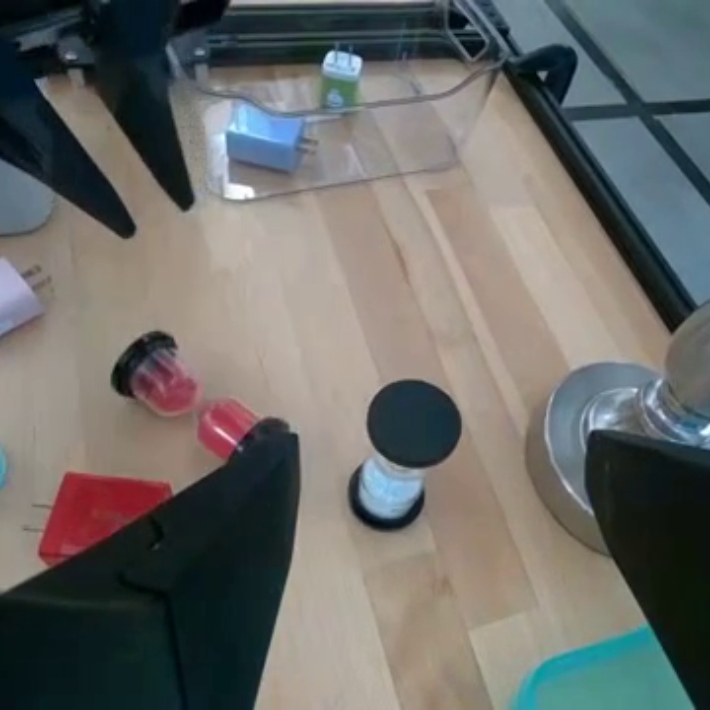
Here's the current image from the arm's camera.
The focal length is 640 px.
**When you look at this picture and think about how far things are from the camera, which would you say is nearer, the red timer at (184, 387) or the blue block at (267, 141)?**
red timer

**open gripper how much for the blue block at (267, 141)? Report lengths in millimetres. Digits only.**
42

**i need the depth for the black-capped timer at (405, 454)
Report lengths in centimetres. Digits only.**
30.3

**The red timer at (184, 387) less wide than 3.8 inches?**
Yes

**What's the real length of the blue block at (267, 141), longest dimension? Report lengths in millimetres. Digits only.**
61

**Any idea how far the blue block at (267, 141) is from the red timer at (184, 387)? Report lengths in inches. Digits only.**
9.1

